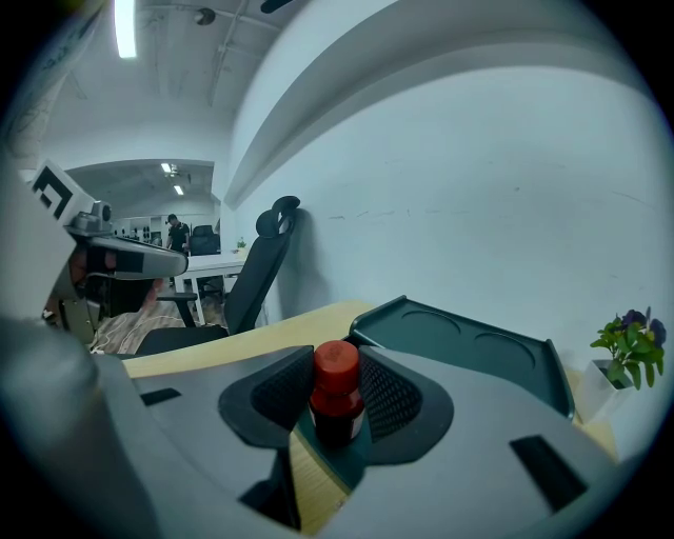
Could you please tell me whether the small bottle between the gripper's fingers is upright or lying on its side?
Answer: It is upright.
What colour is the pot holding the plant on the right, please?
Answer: The plant's pot is white.
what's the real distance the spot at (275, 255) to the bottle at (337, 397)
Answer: 42.2 cm.
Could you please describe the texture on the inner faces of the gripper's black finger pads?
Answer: They have a textured surface with a fine, repeating raised pattern.
